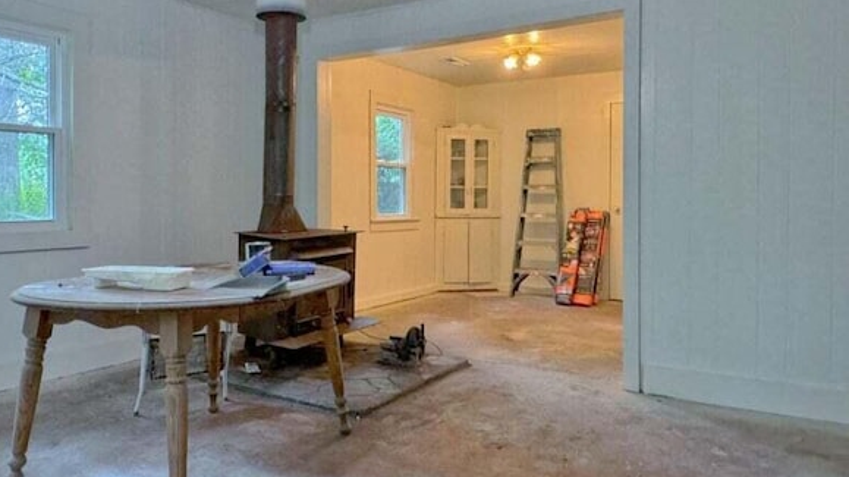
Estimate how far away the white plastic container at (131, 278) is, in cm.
216.8
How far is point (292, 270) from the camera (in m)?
2.592
